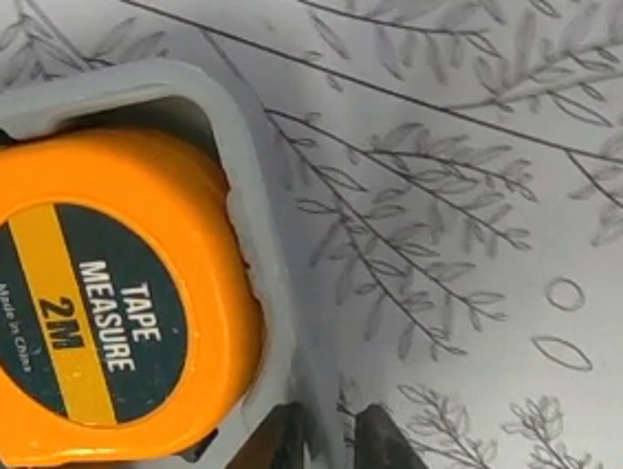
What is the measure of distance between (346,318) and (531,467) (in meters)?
0.046

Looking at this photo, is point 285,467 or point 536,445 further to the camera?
point 536,445

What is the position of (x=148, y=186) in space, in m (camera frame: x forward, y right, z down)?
(0.136, -0.025, -0.007)

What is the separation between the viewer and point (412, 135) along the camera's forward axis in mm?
151

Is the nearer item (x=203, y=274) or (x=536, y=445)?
(x=203, y=274)

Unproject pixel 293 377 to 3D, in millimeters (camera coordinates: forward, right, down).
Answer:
(156, -3, 26)

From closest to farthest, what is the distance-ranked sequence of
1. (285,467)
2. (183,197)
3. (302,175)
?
1. (285,467)
2. (183,197)
3. (302,175)

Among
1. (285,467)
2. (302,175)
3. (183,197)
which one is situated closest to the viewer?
(285,467)

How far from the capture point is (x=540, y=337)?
0.154 m

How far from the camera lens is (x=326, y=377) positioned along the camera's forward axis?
168mm

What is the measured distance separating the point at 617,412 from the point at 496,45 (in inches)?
2.73

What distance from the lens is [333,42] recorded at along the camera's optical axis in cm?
15.0

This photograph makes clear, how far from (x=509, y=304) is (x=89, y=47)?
9.0 centimetres

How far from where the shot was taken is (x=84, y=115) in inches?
6.02

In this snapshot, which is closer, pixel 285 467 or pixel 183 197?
pixel 285 467

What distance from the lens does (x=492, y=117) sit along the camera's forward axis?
146 mm

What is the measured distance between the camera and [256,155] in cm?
15.9

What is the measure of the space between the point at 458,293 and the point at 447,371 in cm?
1.6

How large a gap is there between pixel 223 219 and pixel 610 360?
7.3cm

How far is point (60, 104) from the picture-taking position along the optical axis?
15.0cm

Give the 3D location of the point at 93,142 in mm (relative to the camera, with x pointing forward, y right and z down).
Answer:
(139, -34, -14)

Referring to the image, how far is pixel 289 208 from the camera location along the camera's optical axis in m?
0.160

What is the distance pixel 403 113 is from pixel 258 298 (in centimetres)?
4.0
